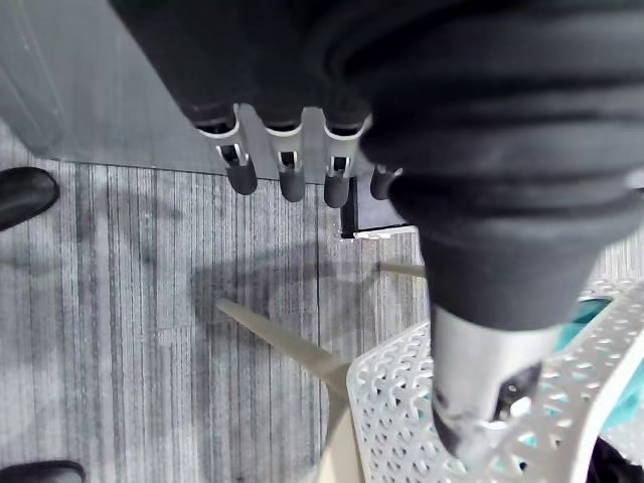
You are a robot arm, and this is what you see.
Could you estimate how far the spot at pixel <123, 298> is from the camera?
around 48.8 cm
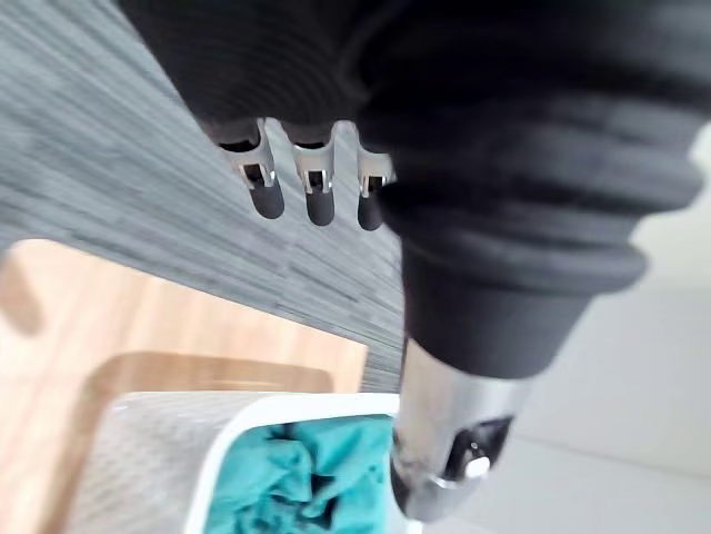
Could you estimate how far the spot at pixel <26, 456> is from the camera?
around 15.8 cm
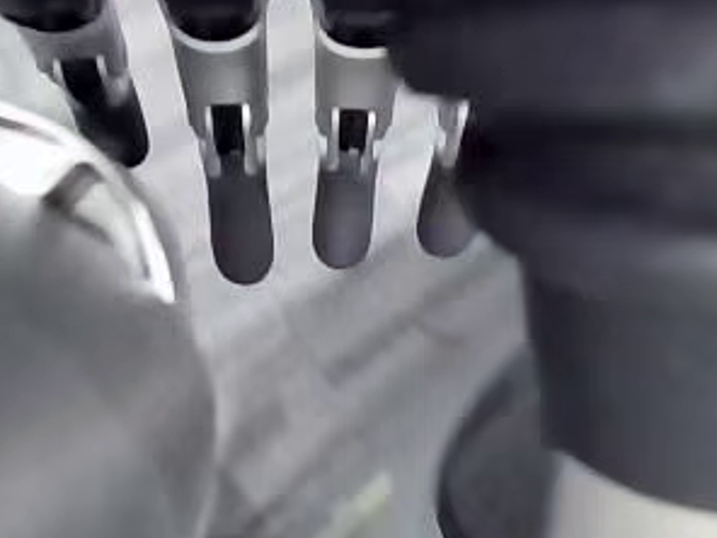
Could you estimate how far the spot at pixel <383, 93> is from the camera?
around 14.3 cm
